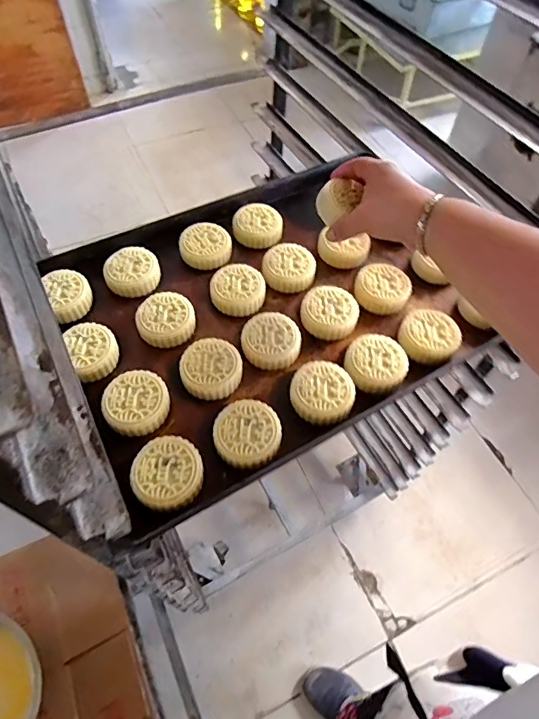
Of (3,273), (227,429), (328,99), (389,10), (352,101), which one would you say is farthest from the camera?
(389,10)

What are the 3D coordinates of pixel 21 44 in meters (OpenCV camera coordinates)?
(-1.223, -1.550, 2.206)

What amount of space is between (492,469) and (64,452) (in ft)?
4.804

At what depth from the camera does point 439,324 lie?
555 millimetres

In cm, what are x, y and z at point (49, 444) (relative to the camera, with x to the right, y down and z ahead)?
(-14.2, 5.5, 28.9)

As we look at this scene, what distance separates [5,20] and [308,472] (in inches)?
97.33

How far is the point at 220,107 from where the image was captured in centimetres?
246.0

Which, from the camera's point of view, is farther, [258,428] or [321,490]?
[321,490]

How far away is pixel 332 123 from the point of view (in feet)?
2.748

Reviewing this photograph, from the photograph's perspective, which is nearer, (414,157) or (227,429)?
(227,429)

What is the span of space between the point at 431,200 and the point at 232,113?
242.4 centimetres

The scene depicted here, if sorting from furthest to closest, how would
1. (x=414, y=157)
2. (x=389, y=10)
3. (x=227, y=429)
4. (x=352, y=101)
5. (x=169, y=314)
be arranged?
(x=389, y=10)
(x=352, y=101)
(x=414, y=157)
(x=169, y=314)
(x=227, y=429)

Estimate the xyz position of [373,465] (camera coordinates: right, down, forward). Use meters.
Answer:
(0.290, 0.296, 1.244)

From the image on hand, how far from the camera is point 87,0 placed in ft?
7.268

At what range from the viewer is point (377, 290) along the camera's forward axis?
1.924 feet

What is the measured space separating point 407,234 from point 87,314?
396 millimetres

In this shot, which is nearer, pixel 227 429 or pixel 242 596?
pixel 227 429

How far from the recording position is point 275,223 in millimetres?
653

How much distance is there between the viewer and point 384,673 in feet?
3.735

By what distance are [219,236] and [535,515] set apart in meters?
1.318

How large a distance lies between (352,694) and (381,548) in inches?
14.37

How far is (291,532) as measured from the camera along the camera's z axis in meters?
1.212

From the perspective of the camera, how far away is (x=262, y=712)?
108.3 centimetres
